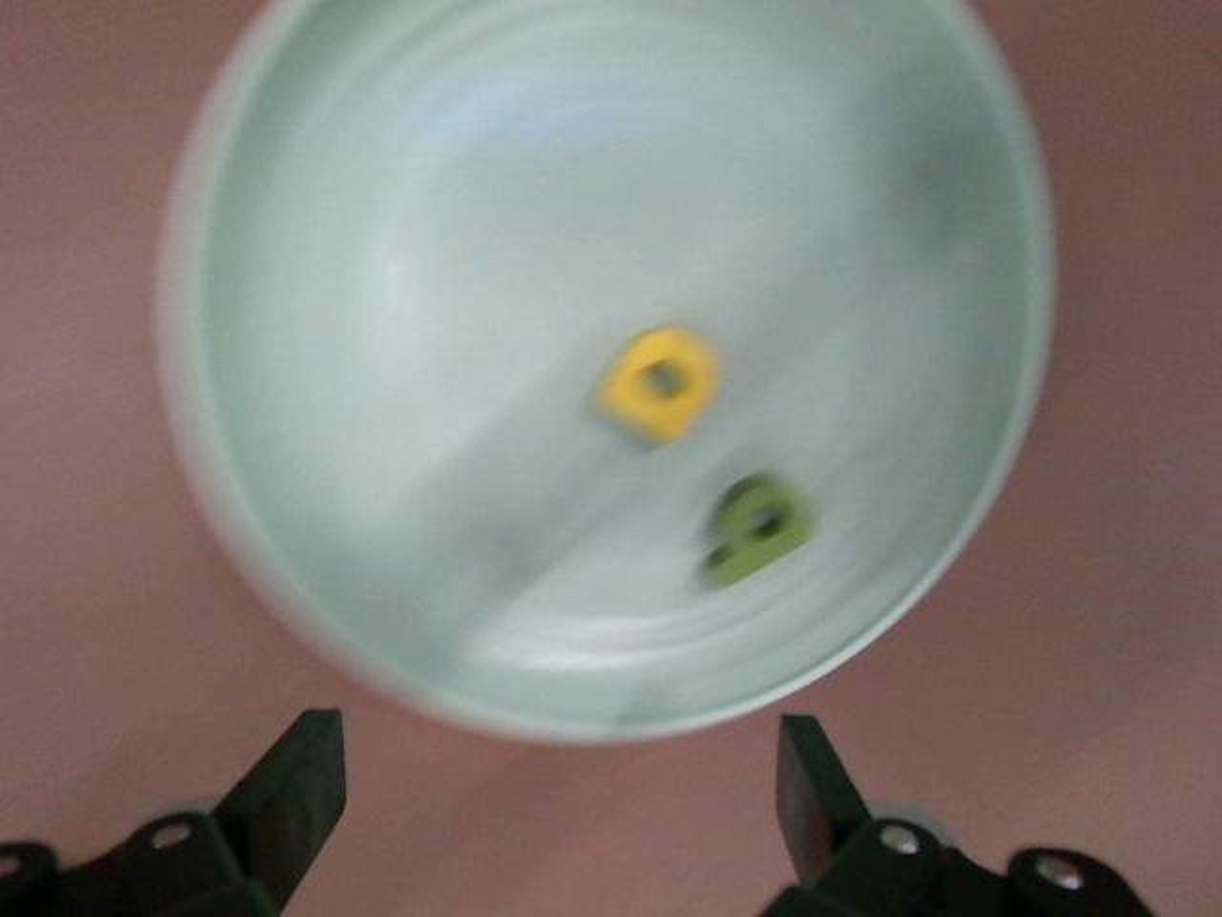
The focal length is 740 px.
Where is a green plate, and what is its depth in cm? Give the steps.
Position in the image: (382, 289)
Opposite edges: (165, 371), (1039, 371)
Apparent size = 1039 - 165 = 874 px
Physical size: about 21.6 cm
Distance from the camera = focal length * physical size / apparent size = 740 * 21.6 / 874 = 18.3 cm
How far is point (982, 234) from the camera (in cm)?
17.9
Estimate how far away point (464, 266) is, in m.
0.175
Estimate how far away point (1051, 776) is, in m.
0.269
